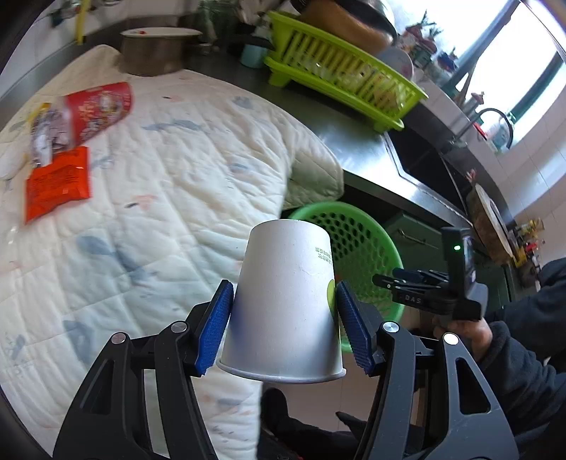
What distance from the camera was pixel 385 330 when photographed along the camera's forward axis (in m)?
0.071

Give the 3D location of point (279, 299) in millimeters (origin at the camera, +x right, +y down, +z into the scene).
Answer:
(-3, 33, 97)

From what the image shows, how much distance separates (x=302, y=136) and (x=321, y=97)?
250mm

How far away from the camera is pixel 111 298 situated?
5.63 inches

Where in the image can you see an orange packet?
(57, 184)

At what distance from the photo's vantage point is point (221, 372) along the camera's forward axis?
0.152m

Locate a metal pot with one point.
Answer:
(155, 49)

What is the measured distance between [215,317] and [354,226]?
1.285 feet

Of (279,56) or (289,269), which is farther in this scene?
(279,56)

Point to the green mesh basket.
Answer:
(375, 240)

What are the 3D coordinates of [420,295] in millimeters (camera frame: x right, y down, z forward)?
(158, 78, 212)

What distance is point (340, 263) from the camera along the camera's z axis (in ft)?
1.689

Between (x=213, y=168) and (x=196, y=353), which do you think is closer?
(x=196, y=353)

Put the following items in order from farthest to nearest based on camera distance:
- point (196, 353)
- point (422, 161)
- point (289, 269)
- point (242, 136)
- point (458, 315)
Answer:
1. point (422, 161)
2. point (242, 136)
3. point (458, 315)
4. point (289, 269)
5. point (196, 353)

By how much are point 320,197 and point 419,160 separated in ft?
2.331

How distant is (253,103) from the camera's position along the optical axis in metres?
0.347

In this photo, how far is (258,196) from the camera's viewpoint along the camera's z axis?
253 mm

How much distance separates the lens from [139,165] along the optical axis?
0.691ft

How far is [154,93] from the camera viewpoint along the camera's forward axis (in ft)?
0.905

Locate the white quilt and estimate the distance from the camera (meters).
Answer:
[159, 197], 0.204 meters

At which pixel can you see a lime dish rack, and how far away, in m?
[339, 81], 0.410 m

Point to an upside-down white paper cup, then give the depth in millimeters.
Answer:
(285, 304), 95 millimeters

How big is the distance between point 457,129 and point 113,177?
119.3 cm
